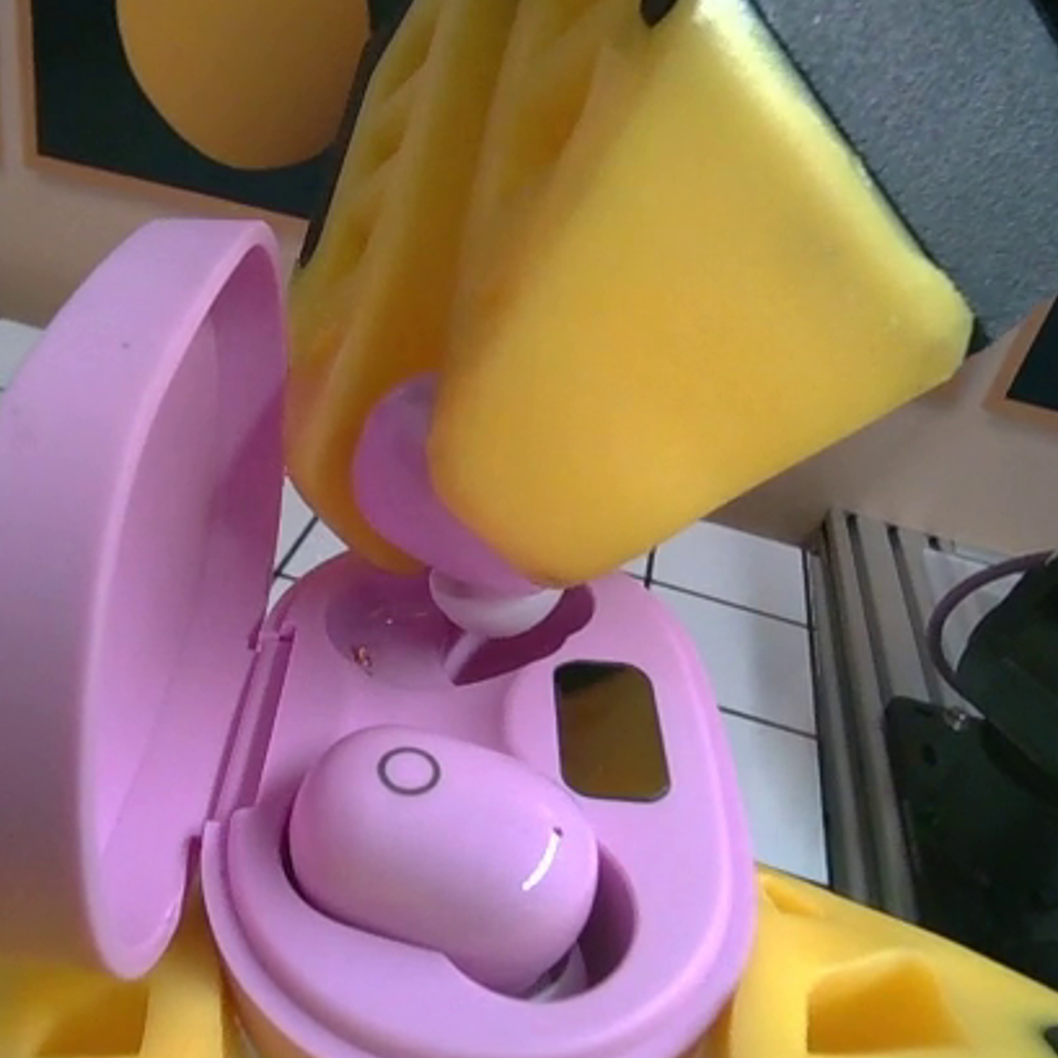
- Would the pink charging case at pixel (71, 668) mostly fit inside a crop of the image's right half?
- No
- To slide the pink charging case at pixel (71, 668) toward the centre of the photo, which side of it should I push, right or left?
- Left
